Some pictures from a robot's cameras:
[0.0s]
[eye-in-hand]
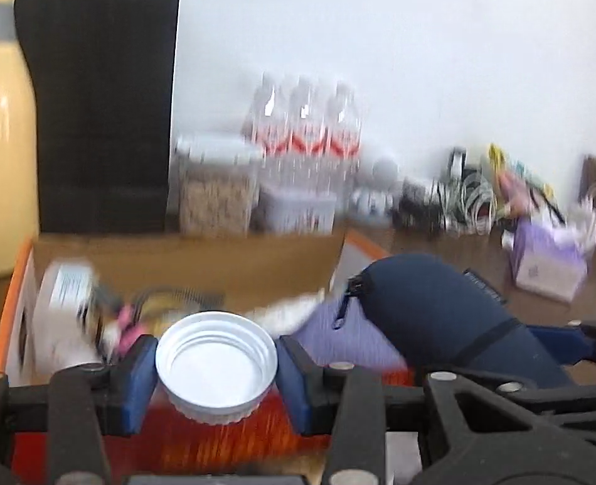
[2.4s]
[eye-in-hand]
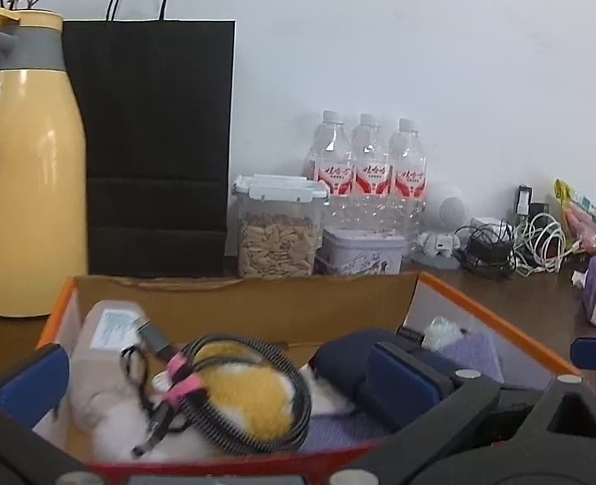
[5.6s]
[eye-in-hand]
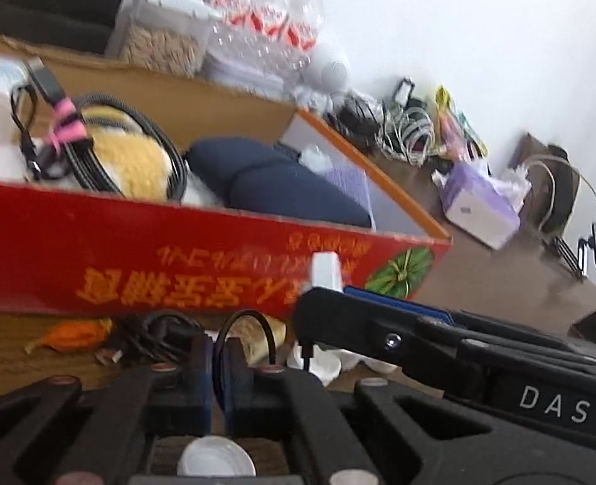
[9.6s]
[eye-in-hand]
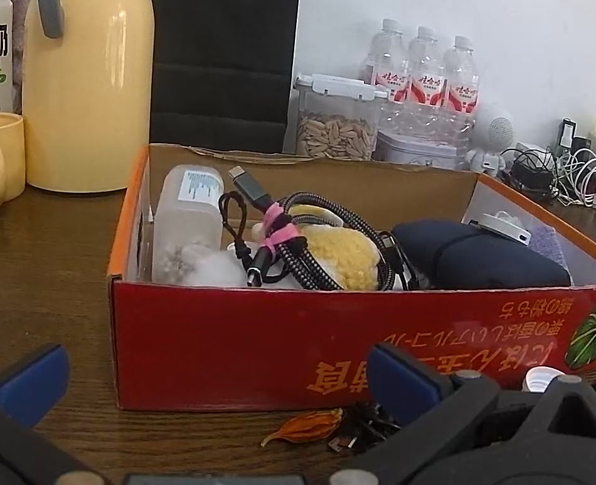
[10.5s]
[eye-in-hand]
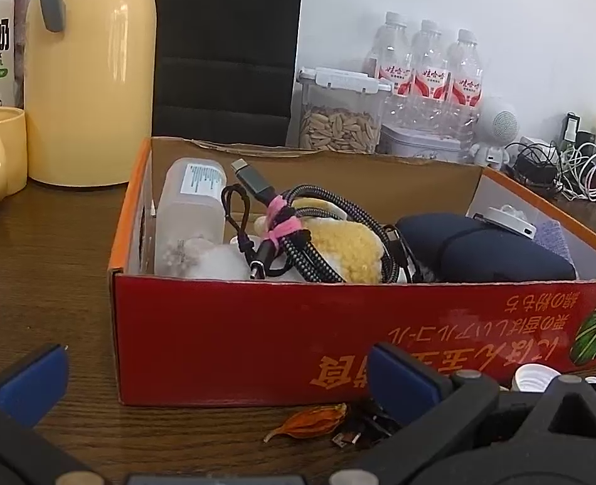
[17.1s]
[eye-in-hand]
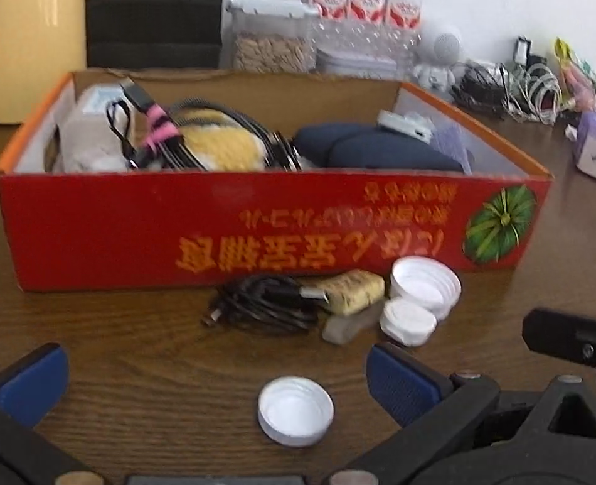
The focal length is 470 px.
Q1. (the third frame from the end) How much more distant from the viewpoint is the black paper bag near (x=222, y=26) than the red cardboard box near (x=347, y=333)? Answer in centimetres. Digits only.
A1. 32.8

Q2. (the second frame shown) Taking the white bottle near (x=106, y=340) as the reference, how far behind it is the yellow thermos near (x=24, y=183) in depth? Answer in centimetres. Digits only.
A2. 11.4

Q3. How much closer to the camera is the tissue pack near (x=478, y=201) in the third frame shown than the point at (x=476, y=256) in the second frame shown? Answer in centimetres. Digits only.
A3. 14.6

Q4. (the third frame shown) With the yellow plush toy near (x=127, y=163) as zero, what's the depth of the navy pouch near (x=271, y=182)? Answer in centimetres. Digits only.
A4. 5.6

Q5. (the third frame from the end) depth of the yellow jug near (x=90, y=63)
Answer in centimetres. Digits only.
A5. 38.6

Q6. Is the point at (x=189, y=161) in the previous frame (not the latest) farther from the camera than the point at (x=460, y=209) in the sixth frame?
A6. yes

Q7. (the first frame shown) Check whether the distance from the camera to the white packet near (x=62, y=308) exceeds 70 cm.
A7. no

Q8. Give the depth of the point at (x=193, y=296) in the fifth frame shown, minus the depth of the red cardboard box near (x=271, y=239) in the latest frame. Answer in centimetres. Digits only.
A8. -6.7

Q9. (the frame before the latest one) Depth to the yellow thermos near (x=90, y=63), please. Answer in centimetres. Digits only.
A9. 38.4

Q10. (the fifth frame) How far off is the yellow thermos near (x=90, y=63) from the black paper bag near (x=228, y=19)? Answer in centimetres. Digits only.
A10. 20.6

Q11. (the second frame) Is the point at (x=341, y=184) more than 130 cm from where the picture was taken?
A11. no

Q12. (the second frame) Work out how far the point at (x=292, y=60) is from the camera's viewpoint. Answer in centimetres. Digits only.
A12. 67.2

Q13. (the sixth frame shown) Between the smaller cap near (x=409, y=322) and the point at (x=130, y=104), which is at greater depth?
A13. point at (x=130, y=104)

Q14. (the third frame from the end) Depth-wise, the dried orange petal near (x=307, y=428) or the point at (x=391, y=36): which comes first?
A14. dried orange petal near (x=307, y=428)

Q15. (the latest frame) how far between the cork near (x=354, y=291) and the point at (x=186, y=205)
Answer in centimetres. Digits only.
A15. 9.6

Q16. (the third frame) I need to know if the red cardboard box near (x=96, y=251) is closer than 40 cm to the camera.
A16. yes

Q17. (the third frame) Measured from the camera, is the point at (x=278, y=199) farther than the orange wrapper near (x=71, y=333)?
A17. yes

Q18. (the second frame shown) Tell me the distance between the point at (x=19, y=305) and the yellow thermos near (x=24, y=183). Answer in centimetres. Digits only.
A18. 12.5

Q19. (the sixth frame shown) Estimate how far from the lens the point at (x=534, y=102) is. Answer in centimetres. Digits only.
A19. 74.8

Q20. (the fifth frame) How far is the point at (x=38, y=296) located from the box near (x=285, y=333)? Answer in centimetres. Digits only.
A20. 17.0

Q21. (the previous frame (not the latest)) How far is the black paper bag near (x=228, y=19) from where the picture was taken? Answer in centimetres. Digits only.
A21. 52.3

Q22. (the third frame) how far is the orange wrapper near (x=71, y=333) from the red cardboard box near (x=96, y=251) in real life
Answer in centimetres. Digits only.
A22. 3.8

